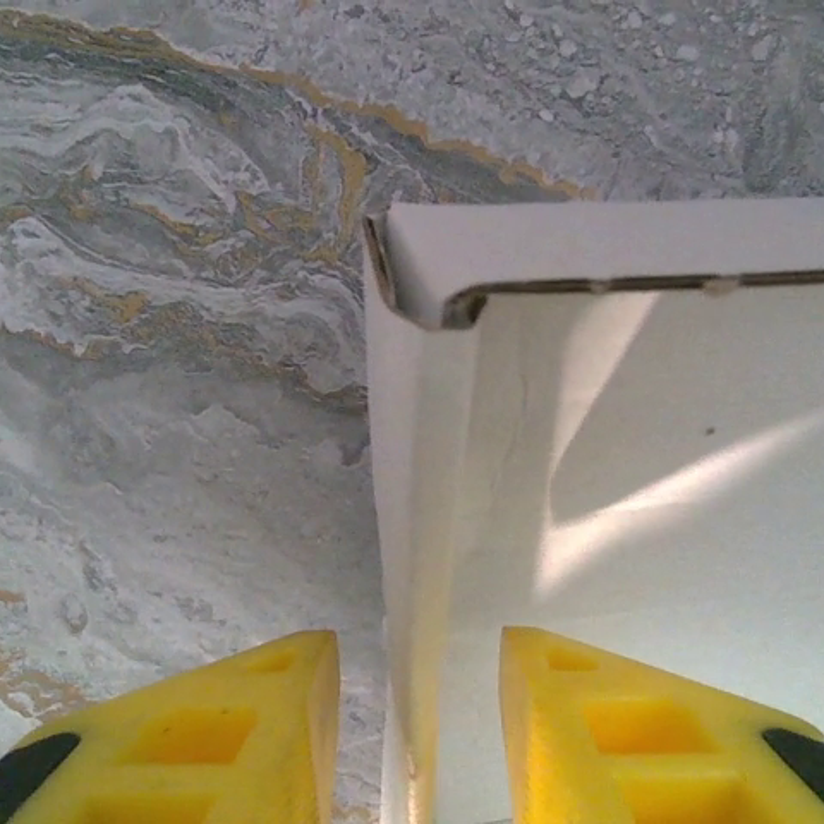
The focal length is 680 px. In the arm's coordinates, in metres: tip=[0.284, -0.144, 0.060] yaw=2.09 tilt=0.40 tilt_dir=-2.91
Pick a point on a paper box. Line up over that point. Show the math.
Paper box: pixel (660, 419)
Where the gripper would land: (391, 573)
Gap right in the image ≈ 0.049 m
Gap up in the image ≈ 0.032 m
Image right, in the arm's axes = (cos(yaw), sin(yaw)) = (cos(2.09), sin(2.09)) = (-0.496, 0.868)
Image up, in the arm's axes = (-sin(yaw), cos(yaw)) = (-0.868, -0.496)
Move = gap right × image right + gap up × image up = 0.049 × (-0.496, 0.868) + 0.032 × (-0.868, -0.496) = (-0.052, 0.027) m
Goal = tip + move = (0.284, -0.144) + (-0.052, 0.027) = (0.232, -0.117) m
Distance to move = √((-0.052)² + 0.027²) = 0.059 m
Lined up to begin with (within 0.02 m)? 0.059 ≥ 0.02, so no
